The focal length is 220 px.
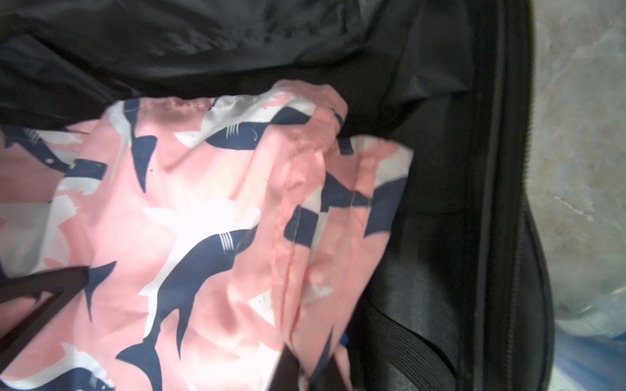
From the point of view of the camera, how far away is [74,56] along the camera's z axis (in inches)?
7.32

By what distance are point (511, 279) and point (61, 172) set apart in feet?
0.96

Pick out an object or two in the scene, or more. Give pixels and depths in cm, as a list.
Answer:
- pink shark-print cloth [219, 203]: 12.1 cm

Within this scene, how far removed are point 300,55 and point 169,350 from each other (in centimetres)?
20.4

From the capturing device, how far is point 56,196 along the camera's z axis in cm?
16.3

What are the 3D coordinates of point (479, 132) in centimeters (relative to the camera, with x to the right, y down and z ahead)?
(7.5, -3.0, 9.2)

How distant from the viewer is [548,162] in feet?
0.53

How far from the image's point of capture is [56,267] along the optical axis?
167mm

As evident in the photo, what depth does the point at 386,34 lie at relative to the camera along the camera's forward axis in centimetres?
13.0

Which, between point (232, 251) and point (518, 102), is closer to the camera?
point (518, 102)

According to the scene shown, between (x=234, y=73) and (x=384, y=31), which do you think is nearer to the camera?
(x=384, y=31)

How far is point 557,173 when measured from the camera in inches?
6.24

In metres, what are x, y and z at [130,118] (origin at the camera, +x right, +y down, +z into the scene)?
(-0.122, -0.061, 0.156)

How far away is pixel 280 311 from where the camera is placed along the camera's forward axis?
2.99 inches

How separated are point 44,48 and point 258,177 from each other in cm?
22.7

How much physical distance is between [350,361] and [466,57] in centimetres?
17.5

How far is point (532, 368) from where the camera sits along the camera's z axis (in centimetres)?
10.4

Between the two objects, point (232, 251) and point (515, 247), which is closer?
point (515, 247)
